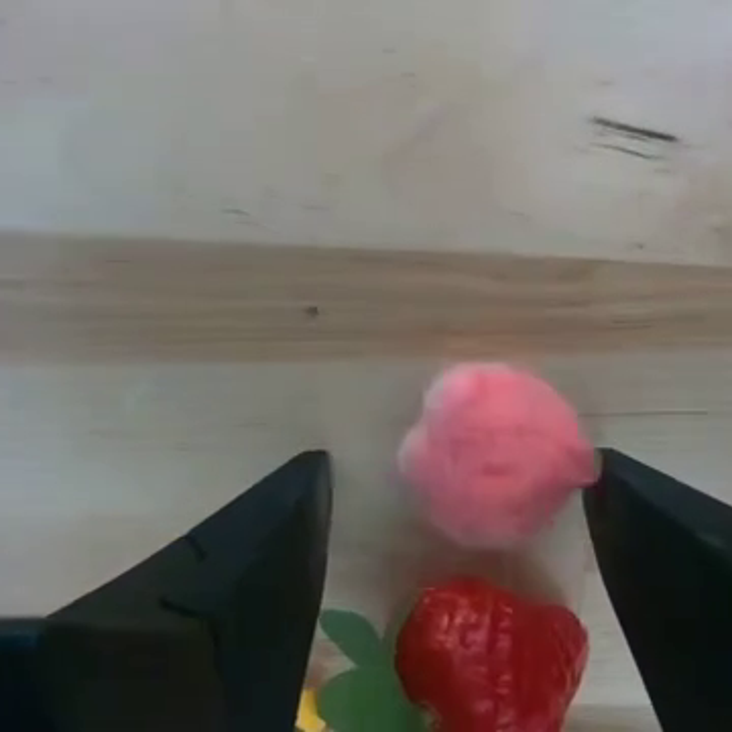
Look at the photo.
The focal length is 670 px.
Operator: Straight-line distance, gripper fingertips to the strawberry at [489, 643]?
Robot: 2.5 cm
